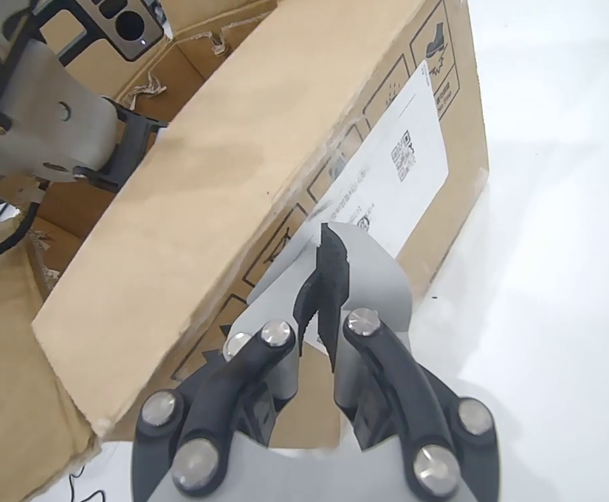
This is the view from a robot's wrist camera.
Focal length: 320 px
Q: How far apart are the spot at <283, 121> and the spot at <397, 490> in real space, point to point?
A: 0.123 m
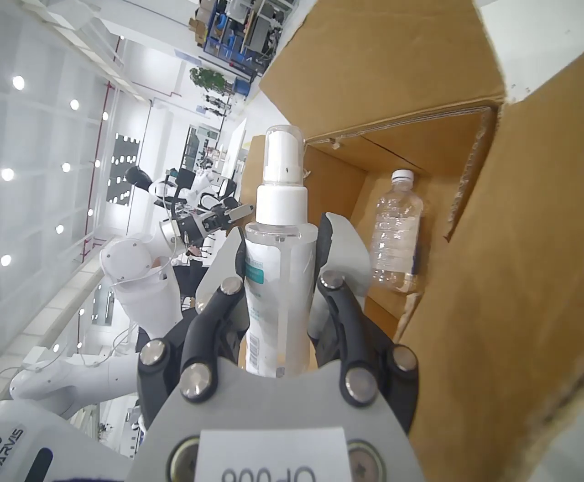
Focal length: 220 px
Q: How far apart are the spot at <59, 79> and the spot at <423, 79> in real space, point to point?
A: 7.988 m
